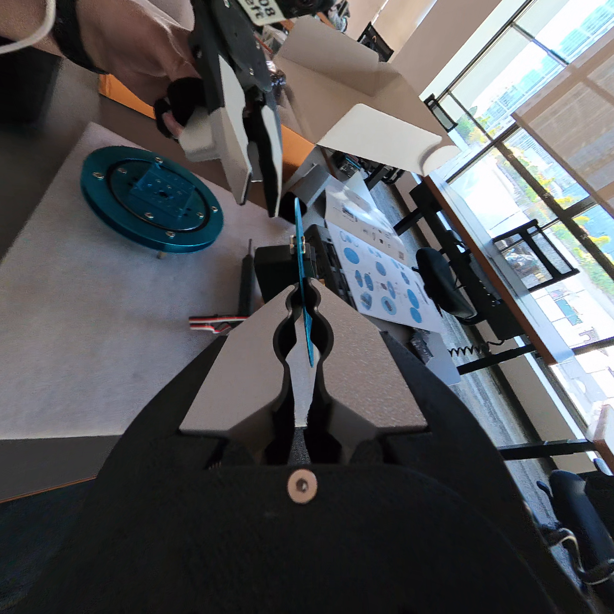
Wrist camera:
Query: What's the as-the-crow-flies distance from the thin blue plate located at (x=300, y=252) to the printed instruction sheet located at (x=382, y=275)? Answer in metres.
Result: 0.416
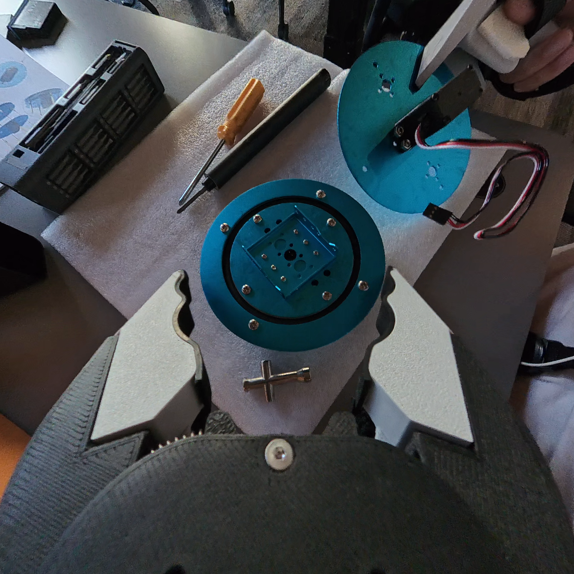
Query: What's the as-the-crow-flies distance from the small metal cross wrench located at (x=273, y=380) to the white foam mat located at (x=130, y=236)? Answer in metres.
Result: 0.172
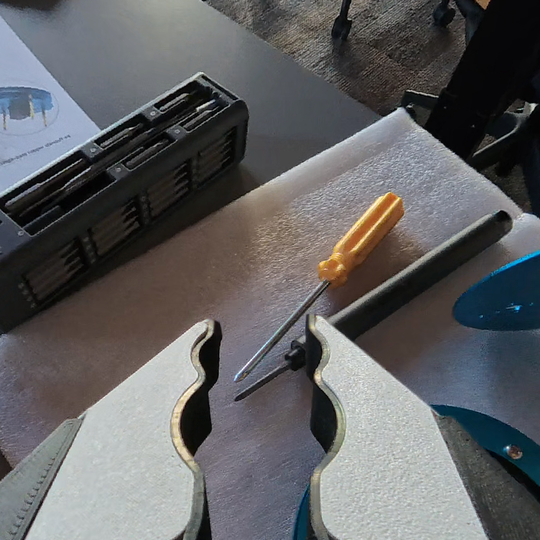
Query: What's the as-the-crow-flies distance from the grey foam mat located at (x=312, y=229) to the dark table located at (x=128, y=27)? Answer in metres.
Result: 0.208
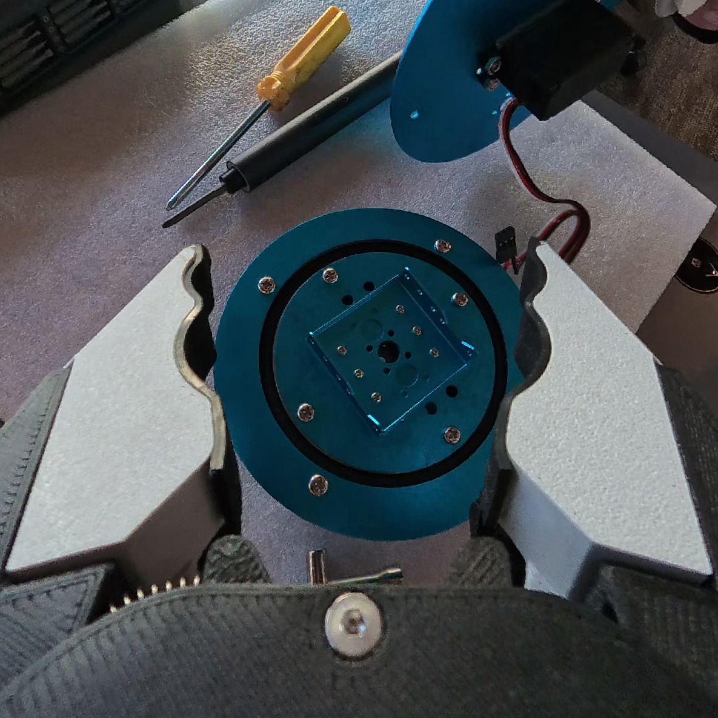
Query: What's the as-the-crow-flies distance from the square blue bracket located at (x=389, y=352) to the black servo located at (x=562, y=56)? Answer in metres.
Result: 0.127
